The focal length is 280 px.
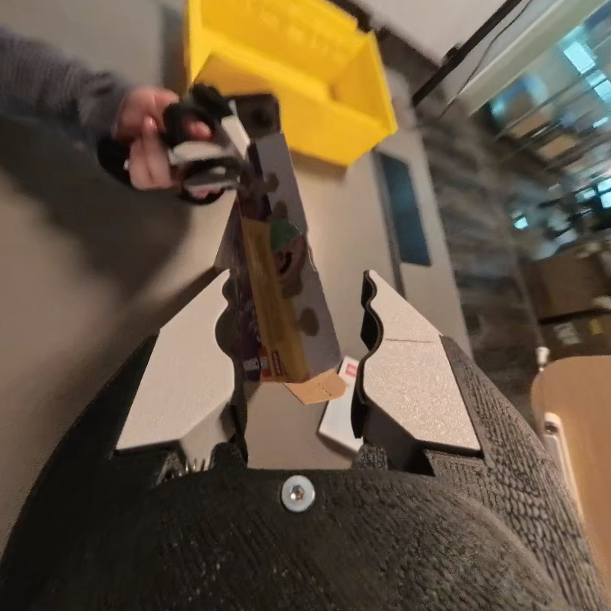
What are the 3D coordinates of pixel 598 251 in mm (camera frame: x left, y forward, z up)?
(-2172, 2126, 404)

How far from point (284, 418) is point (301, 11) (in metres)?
0.601

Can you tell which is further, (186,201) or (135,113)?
(186,201)

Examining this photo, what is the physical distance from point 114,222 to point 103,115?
3.88 inches

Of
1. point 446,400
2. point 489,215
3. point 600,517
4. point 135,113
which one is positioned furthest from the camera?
point 489,215

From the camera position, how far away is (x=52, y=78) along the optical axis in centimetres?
24.0

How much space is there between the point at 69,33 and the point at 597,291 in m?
2.988

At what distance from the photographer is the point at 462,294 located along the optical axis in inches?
75.69

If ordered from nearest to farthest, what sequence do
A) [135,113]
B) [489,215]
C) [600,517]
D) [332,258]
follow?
1. [135,113]
2. [600,517]
3. [332,258]
4. [489,215]

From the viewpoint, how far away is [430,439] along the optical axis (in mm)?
64

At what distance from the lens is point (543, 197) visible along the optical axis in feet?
11.135

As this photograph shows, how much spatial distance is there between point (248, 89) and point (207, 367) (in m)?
0.388

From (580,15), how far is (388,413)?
3.844m

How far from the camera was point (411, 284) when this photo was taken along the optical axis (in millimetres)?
518

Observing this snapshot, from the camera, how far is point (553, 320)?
2293 mm

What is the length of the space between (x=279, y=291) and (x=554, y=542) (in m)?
0.124

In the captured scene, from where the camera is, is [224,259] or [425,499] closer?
[425,499]

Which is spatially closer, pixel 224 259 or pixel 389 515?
pixel 389 515

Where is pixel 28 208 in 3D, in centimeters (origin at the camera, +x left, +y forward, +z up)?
(26.3, 26.1, 9.2)

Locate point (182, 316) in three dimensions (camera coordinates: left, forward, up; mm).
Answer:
(44, 100, -4)

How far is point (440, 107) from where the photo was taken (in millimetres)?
2650

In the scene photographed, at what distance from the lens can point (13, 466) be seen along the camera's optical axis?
0.218 meters

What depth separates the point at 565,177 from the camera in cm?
411.3
